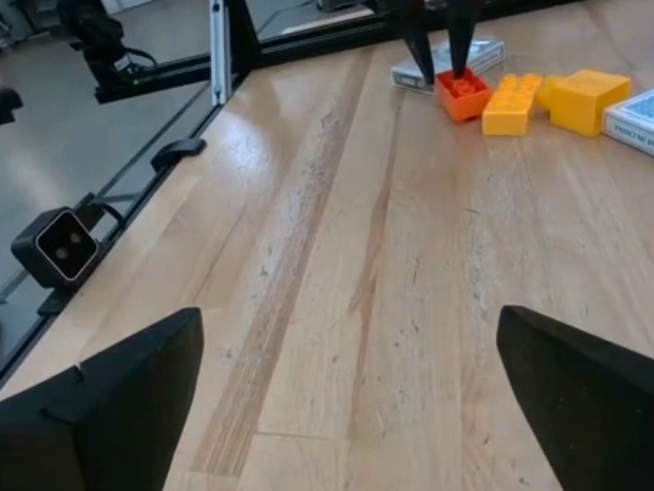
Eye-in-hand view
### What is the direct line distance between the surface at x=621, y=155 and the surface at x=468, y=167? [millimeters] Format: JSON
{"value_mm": 95}

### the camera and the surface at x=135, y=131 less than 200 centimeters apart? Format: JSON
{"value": false}

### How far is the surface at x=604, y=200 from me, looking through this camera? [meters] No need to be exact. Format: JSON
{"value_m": 0.28}

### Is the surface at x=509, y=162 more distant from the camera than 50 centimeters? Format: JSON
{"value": false}

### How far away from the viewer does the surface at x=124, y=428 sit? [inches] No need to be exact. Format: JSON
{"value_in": 3}

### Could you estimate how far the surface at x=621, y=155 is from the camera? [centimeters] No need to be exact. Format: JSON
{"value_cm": 31}

